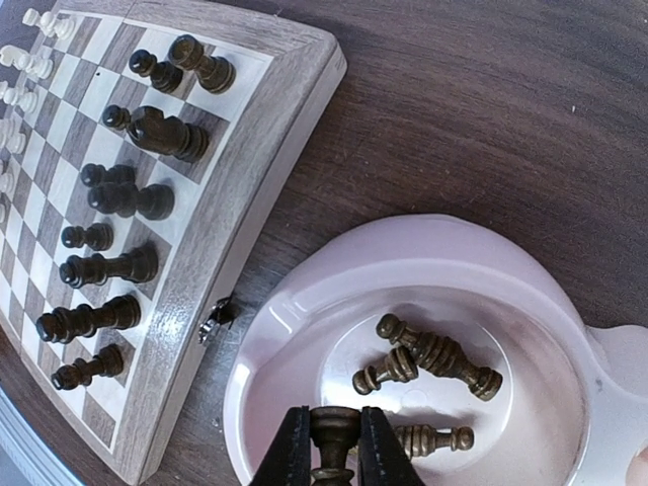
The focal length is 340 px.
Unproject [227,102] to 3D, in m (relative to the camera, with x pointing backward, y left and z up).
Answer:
(-0.137, 0.044, 0.060)

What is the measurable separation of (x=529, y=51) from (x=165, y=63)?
17.2cm

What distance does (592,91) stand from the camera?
12.0 centimetres

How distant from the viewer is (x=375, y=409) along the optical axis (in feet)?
0.29

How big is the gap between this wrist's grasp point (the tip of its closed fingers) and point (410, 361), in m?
0.05

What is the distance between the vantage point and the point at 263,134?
133mm

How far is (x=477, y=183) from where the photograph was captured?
13.6 cm

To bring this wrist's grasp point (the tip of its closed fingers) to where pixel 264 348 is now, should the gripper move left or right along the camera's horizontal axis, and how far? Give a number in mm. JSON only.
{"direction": "left", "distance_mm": 24}

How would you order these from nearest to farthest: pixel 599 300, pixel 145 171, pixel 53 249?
pixel 599 300
pixel 145 171
pixel 53 249

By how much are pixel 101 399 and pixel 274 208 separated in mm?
159

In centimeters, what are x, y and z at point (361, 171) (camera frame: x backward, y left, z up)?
(-14.8, -1.5, 3.0)

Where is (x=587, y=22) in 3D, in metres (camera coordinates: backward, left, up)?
(-0.117, -0.134, 0.113)

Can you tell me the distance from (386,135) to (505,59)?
2.78 inches

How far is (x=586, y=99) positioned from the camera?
0.397 ft

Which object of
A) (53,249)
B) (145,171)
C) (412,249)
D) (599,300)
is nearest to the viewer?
(412,249)

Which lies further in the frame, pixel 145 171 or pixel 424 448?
pixel 145 171

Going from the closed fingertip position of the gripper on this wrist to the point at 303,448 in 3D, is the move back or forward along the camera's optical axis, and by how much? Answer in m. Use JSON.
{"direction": "back", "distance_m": 0.020}

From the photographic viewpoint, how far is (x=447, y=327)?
13.5 centimetres

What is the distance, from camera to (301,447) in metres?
0.07

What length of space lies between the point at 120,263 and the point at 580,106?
0.22m

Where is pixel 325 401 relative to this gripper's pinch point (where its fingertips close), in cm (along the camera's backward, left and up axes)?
(-5.5, 0.3, -2.0)

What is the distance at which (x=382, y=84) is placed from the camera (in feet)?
0.48

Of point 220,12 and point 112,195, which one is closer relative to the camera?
point 112,195

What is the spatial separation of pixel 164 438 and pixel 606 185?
275mm

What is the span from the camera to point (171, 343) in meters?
0.15

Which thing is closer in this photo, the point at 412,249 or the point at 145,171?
the point at 412,249
